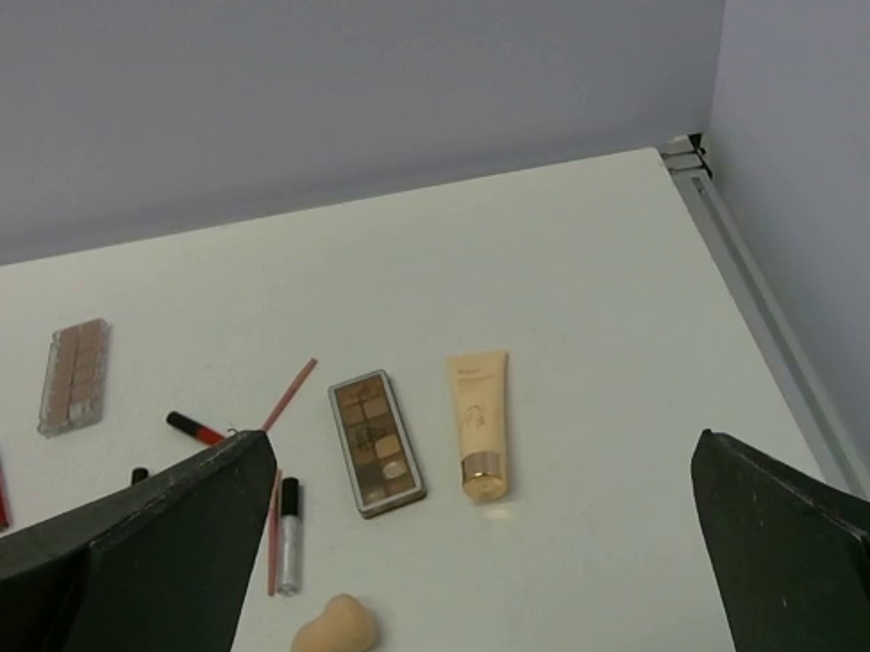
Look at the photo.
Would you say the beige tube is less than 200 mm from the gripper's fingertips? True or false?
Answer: false
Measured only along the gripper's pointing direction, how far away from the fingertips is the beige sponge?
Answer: roughly 68 mm
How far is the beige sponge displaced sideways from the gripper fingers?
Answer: left: 89 mm
